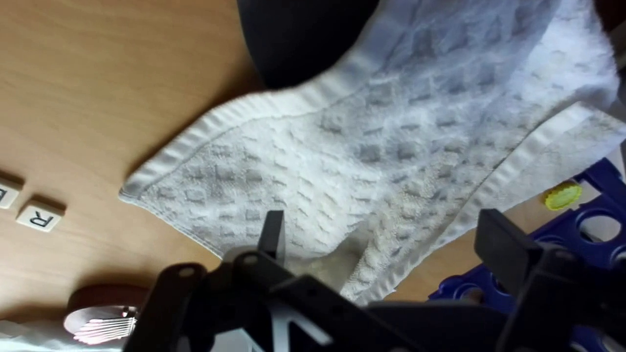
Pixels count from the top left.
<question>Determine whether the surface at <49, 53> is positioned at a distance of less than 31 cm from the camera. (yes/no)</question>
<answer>yes</answer>
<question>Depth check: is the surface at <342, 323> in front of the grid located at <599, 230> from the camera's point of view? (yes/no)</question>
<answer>yes</answer>
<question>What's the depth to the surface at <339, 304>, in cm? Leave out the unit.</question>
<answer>8.7</answer>
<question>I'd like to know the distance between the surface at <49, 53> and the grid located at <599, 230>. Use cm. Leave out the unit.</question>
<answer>34.5</answer>
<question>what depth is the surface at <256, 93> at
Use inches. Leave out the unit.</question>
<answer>7.2</answer>
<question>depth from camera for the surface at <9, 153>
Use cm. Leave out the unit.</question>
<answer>18.3</answer>
